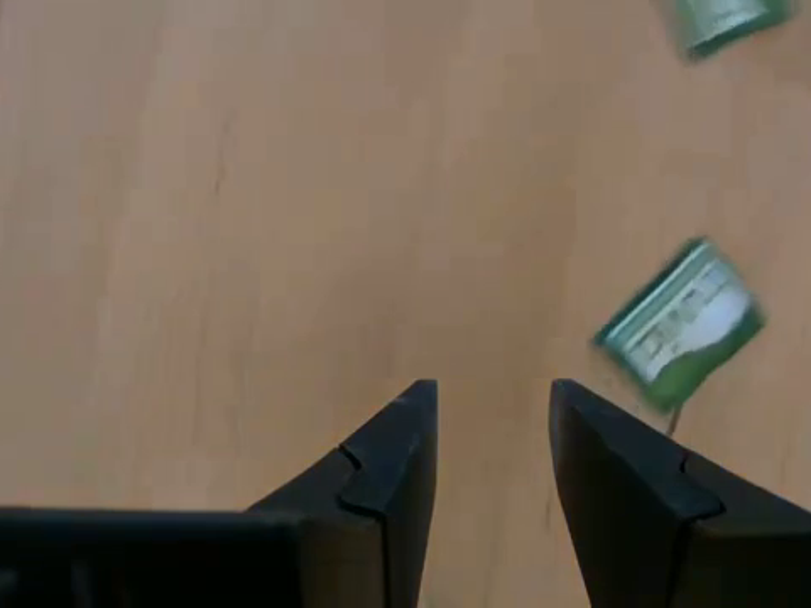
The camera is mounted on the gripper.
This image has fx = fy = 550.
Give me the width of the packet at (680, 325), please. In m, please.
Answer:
0.053 metres
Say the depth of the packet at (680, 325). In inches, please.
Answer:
7.5 inches
